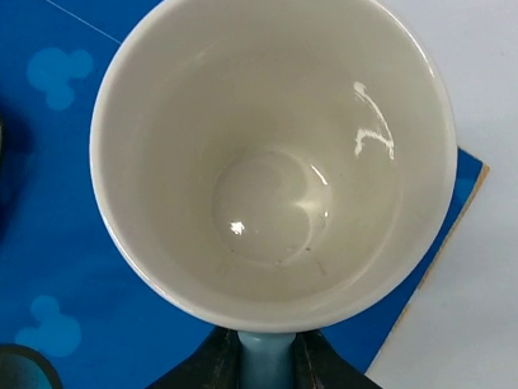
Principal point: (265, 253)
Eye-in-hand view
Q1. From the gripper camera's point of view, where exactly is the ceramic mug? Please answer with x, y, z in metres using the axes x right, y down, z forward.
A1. [0.003, -0.035, 0.157]

